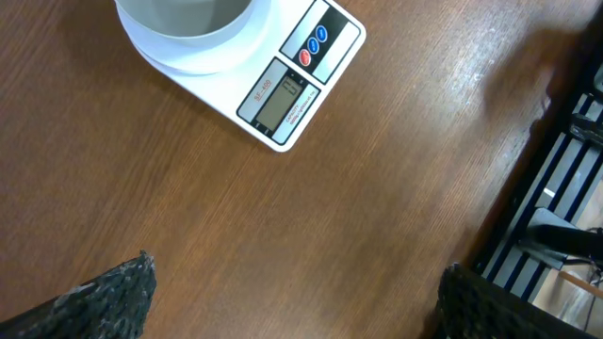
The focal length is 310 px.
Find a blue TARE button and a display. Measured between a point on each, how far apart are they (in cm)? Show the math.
Blue TARE button: at (321, 31), depth ≈ 29.8 cm
Display: at (273, 112), depth ≈ 29.5 cm
Difference across the image ≈ 9.3 cm
Depth difference = 29.8 - 29.5 = 0.3 cm
Total distance = √(difference across the image² + depth difference²) = √(9.3² + 0.3²) = 9.3 cm
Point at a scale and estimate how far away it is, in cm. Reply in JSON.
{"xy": [265, 76], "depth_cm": 29.2}
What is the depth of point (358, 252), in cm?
31.4
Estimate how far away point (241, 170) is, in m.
0.310
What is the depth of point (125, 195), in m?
0.304
